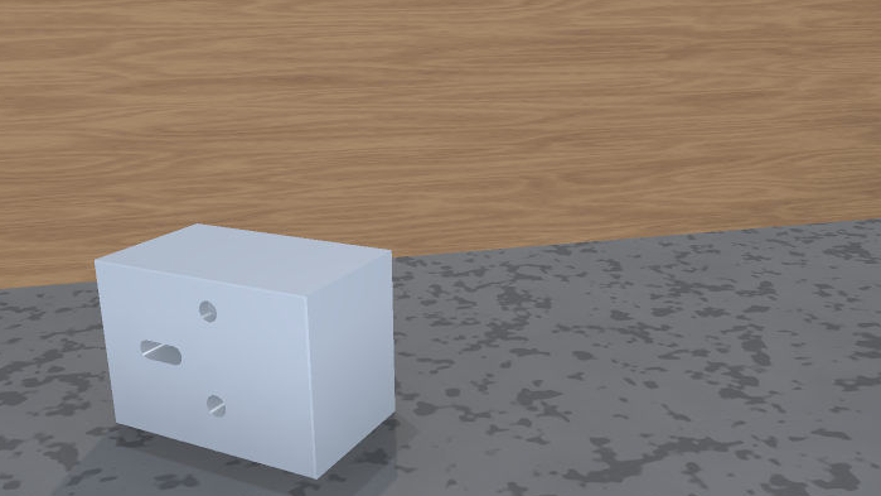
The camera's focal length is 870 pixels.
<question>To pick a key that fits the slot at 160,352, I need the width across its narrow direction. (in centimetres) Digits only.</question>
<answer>0.6</answer>
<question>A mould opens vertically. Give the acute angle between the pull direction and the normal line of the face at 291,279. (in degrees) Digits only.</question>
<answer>0</answer>
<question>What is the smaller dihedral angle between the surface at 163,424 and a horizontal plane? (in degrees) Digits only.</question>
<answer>90</answer>
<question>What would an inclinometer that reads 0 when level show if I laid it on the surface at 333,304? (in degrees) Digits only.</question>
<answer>90</answer>
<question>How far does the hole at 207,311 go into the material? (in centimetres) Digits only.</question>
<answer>0.4</answer>
